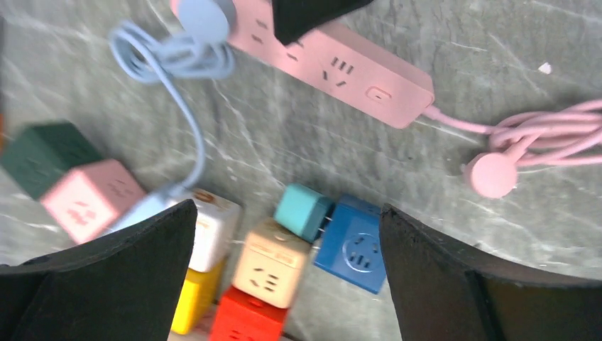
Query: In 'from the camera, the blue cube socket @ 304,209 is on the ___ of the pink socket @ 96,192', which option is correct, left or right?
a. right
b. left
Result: a. right
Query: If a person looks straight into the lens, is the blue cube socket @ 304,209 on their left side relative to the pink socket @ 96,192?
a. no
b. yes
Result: b. yes
